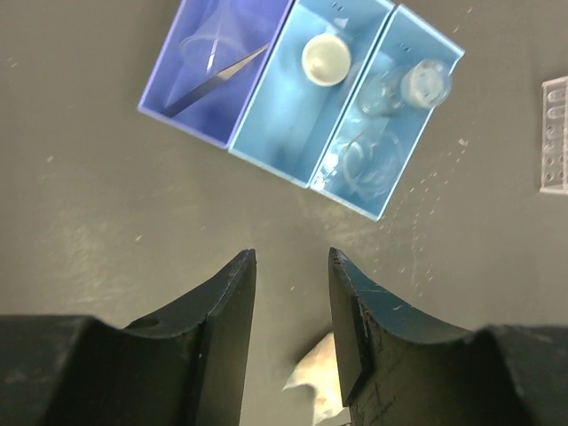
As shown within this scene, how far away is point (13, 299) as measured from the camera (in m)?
0.331

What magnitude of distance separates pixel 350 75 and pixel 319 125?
0.054 metres

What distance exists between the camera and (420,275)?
16.37 inches

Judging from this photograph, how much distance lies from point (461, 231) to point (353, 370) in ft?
1.264

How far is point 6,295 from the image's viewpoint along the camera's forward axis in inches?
12.98

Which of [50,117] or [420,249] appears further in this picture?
[420,249]

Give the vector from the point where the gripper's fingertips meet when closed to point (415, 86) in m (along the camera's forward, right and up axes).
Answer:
(0.133, 0.103, 0.123)

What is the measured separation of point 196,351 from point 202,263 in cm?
31.1

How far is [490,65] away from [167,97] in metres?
0.356

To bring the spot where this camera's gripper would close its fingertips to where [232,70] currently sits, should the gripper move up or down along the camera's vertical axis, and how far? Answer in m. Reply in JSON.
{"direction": "up", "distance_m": 0.143}

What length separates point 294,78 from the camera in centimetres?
35.0

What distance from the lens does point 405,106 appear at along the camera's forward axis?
30.6 cm

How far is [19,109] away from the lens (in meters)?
0.309

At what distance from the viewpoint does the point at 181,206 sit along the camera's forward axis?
1.146ft

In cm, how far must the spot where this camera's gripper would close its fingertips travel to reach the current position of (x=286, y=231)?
22.5

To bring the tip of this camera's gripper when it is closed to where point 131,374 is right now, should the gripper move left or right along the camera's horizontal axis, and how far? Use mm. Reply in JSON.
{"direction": "left", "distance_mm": 21}

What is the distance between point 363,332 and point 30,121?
1.189ft

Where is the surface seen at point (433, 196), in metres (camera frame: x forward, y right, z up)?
(0.403, 0.169, 0.020)

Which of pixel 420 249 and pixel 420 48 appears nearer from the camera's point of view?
pixel 420 48

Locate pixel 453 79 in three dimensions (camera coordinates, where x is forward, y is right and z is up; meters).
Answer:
(0.386, 0.185, 0.151)

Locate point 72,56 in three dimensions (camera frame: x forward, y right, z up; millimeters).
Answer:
(310, -196, 142)

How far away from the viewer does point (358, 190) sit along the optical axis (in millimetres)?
338

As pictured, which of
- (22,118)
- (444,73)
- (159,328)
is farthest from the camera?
(22,118)

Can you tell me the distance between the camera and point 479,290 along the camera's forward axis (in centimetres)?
43.7

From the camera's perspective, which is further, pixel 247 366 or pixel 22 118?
pixel 247 366

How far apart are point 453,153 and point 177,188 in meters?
0.309

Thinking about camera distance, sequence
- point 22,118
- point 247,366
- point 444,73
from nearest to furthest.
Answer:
point 444,73, point 22,118, point 247,366
